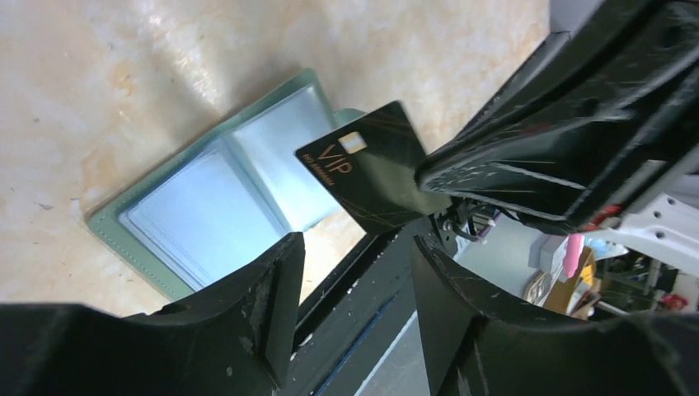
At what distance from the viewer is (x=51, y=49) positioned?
0.157 meters

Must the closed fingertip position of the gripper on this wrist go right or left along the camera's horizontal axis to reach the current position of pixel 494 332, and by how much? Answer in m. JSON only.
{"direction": "right", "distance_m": 0.023}

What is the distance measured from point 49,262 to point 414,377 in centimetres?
43.5

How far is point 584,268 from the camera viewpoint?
2882 millimetres

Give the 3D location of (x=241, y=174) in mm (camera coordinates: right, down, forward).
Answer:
(-72, -15, 224)

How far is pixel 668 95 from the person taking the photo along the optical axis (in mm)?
134

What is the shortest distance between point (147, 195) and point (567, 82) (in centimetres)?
21.5

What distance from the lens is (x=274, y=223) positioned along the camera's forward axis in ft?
0.824

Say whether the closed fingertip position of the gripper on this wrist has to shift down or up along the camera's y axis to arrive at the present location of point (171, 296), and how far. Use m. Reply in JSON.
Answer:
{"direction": "down", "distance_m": 0.041}

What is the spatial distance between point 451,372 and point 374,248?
27.7cm

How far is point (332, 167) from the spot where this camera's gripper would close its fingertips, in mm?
41

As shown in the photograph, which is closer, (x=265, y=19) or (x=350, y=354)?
(x=265, y=19)

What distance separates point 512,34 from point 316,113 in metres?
0.330

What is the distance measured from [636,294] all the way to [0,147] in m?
6.223

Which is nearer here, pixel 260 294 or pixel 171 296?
pixel 260 294

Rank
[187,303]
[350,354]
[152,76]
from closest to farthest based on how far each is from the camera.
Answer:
1. [187,303]
2. [152,76]
3. [350,354]

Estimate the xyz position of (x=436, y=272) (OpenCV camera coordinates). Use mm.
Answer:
(23, 21, 100)

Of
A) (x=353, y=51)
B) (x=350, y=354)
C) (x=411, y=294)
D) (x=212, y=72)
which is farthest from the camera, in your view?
(x=411, y=294)

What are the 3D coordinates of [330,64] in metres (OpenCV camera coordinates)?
(-0.018, -0.098, 0.263)

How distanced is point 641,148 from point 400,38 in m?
0.212

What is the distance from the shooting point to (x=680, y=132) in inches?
5.79

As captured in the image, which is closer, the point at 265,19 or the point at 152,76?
the point at 152,76

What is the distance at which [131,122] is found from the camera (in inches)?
7.26

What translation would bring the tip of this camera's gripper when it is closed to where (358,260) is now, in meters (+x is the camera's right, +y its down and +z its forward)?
(0.003, 0.041, 0.197)

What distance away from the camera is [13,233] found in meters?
0.163

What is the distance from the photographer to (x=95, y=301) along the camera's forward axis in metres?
0.193

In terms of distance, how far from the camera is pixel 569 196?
0.580 ft
